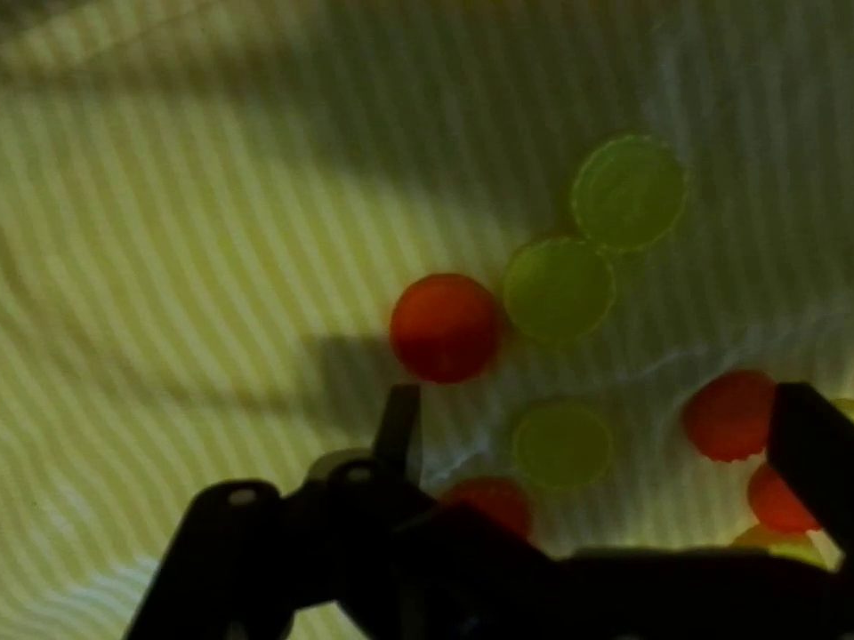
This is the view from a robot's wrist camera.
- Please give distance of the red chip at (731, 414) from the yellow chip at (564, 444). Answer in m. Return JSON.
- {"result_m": 0.052}
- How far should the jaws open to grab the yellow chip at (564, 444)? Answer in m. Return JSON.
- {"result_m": 0.031}
